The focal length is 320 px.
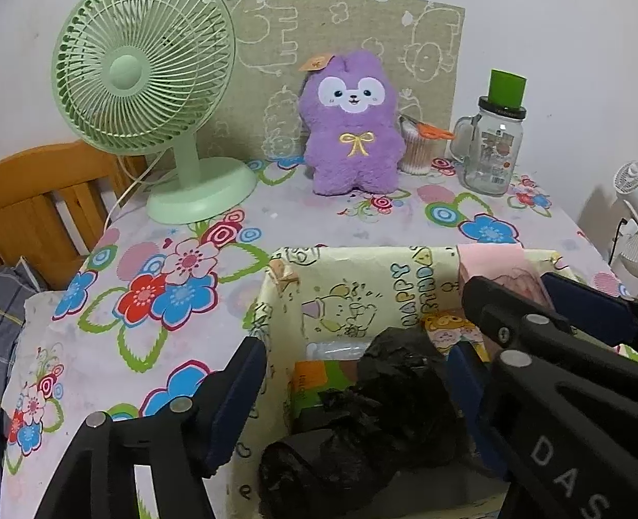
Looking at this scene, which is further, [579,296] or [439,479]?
[439,479]

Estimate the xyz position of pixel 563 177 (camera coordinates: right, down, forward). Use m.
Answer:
(0.553, -0.193, 0.549)

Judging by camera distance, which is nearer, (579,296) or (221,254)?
(579,296)

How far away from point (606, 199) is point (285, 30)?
0.869 m

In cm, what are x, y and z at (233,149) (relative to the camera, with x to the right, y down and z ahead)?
(-15.5, -19.3, 52.5)

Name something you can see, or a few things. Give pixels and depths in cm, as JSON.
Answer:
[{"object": "purple plush", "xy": [349, 132], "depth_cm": 38.7}, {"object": "patterned box", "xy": [270, 307], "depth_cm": 16.1}, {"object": "crumpled black bag", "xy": [352, 420], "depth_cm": 12.0}]

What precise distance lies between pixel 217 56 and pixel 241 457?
32.6 cm

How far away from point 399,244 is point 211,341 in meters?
0.222

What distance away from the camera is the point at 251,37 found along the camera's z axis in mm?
399

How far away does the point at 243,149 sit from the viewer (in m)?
0.527

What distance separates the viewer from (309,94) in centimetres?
40.1

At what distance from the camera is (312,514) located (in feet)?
0.297

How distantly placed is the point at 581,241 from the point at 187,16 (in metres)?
0.554

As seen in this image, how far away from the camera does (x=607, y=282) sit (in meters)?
0.274

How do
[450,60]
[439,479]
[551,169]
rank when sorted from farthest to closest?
[551,169], [450,60], [439,479]

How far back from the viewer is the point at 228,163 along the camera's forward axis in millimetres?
477

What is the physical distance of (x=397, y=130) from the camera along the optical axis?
413 millimetres

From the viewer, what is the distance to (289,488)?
0.305 feet
